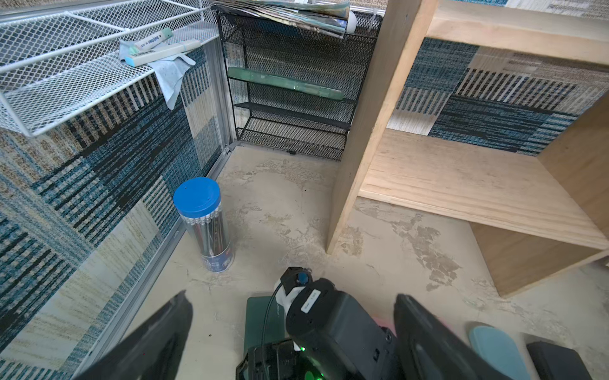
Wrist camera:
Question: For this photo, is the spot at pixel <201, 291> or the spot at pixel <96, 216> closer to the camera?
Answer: The spot at pixel <96, 216>

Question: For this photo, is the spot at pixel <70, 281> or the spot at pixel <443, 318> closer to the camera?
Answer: The spot at pixel <70, 281>

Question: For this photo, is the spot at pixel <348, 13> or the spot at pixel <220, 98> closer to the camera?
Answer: The spot at pixel <348, 13>

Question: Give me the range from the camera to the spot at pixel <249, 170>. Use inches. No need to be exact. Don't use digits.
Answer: Twenty-six inches

